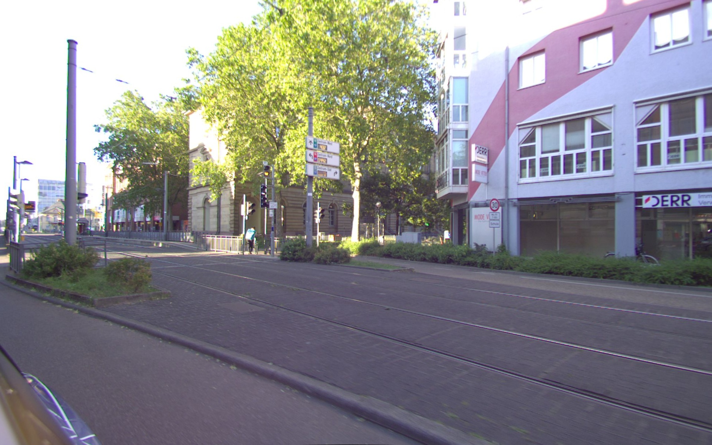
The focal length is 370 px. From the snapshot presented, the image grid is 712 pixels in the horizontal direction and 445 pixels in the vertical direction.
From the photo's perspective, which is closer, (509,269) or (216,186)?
(509,269)

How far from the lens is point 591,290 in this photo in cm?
1143

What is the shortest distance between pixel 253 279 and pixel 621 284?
1207cm

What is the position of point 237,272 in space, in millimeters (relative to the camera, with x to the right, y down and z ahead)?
(-4199, 1844, 13761)

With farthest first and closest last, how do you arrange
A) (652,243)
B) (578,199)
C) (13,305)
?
(652,243), (578,199), (13,305)

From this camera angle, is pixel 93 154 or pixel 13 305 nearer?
pixel 13 305

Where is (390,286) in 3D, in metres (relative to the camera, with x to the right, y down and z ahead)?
(1.11, 1.75, 10.24)

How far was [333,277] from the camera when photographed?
12.4m

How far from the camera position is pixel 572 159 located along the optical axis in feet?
50.8

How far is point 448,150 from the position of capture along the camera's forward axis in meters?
19.4

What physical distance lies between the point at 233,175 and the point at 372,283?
2333cm

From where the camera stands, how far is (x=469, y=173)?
61.6 feet

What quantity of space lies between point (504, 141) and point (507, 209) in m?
3.17

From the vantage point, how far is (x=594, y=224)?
17368 mm

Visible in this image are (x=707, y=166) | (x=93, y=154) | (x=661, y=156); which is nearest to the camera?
(x=707, y=166)

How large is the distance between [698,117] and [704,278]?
5684 millimetres

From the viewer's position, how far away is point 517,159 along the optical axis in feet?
56.1

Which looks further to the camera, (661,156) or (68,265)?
(661,156)

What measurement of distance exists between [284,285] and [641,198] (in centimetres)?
1577

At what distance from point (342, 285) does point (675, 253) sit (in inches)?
683

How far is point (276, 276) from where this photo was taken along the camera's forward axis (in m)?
12.6

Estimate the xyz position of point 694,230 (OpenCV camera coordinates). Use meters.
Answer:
(16.63, 0.43, 17.92)

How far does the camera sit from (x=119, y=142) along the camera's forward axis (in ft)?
158
